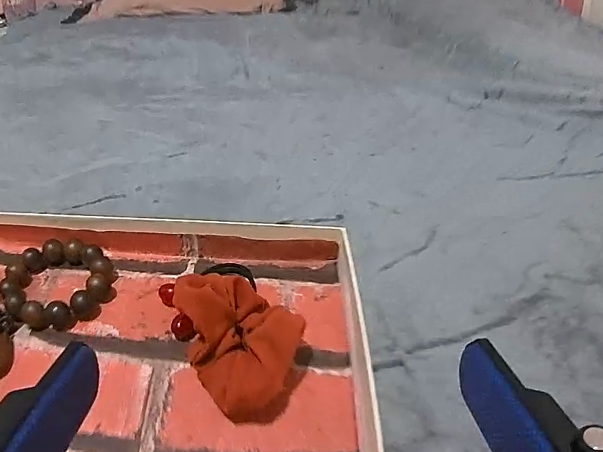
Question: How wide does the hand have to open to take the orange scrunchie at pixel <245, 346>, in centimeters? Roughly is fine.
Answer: 7

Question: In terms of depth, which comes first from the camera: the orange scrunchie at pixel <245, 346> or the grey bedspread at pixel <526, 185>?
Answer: orange scrunchie

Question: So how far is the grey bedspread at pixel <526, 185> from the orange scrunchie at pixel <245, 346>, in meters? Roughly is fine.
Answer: 0.38

